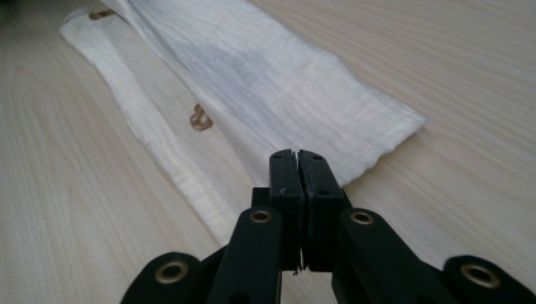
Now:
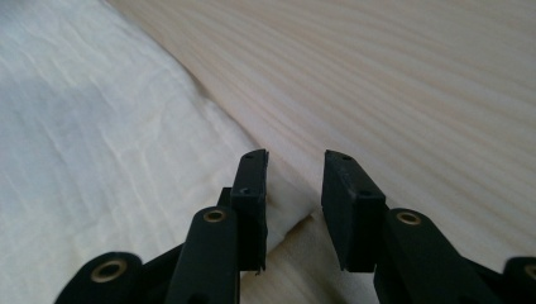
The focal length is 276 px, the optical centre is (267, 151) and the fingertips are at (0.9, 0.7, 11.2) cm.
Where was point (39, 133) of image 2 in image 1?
[226, 76]
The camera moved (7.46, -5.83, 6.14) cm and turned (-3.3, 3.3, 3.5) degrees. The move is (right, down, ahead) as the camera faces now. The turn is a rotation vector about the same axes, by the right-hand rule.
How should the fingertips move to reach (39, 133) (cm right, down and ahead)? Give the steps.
In image 1: (226, 76)
Lens distortion: small
Corrected for the turn = (226, 76) rotated by (3.3, -3.3, -3.5) degrees = (204, 61)
Parallax in x = 204 − 39 = 165 px
Pixels from centre = 204 − 267 = -63 px
Depth = (focal length × move right − pixels from centre × move ahead) / parallax = (276 × 7.46 − (-63) × 6.14) / 165 = (2058.96 − (-386.82)) / 165 = 2445.78 / 165 = 14.8 cm
Right of the camera ≈ -12.4 cm
Down from the camera ≈ -1.0 cm
Offset = (right, down, depth) − fingertips = (-12.4, -1.0, 14.8) − (0.9, 0.7, 11.2) = (-13.3, -1.7, 3.6) cm
Is that point where the fingertips would close? no
